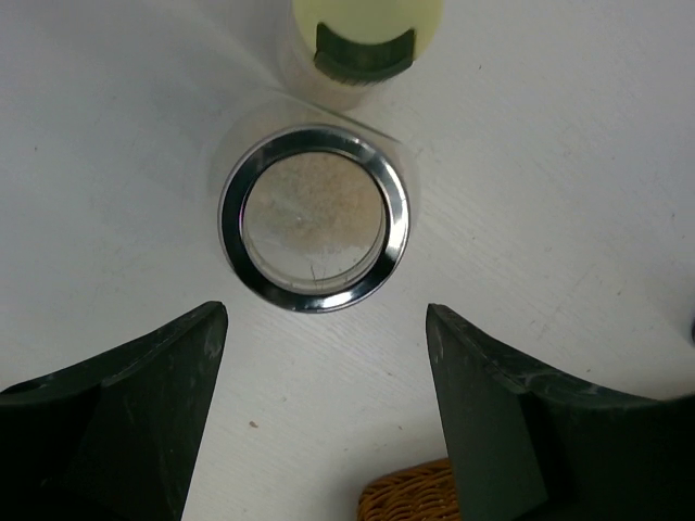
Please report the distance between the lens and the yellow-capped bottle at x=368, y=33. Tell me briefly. Close to 13.1 centimeters.
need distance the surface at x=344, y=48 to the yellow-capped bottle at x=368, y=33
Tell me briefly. 0.9 centimeters or so.
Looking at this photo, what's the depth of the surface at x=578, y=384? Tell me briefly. 8.0 centimeters.
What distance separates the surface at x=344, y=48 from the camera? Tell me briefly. Approximately 13.3 centimeters.
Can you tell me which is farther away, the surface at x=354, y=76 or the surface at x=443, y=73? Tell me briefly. That's the surface at x=443, y=73.
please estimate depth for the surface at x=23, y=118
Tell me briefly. Estimated at 22.4 centimeters.
